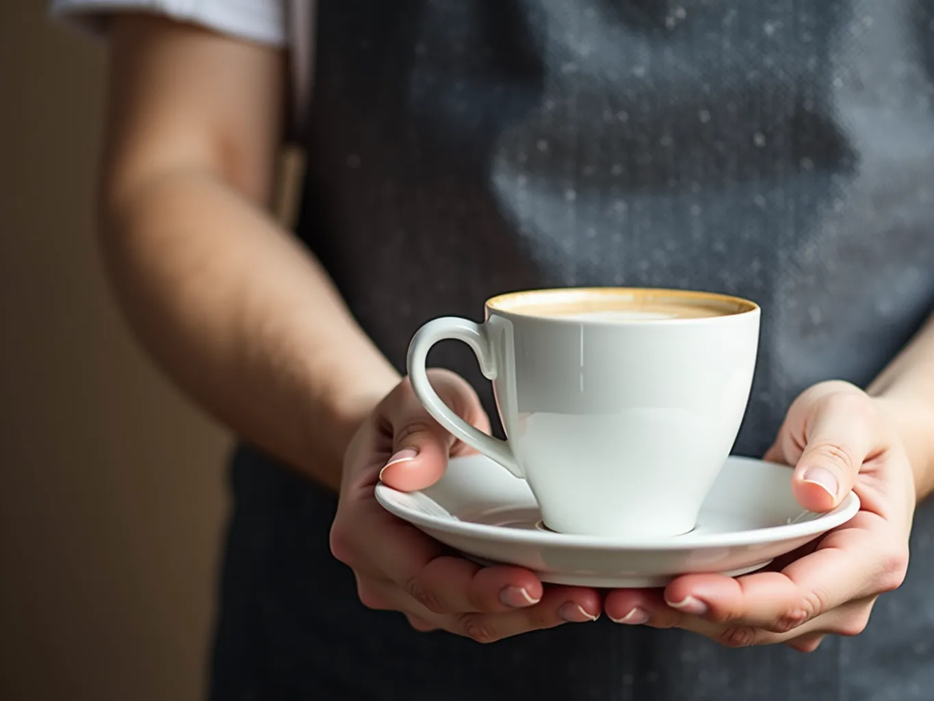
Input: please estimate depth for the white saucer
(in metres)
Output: Roughly 0.514 meters.
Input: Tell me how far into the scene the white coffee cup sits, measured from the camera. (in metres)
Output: Roughly 0.555 meters.
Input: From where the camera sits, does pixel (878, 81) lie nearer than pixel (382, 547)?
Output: No.
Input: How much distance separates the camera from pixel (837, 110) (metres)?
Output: Roughly 0.724 meters.
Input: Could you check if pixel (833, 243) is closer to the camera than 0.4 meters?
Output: No.
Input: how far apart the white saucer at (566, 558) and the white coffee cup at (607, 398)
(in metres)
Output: Roughly 0.063 meters.
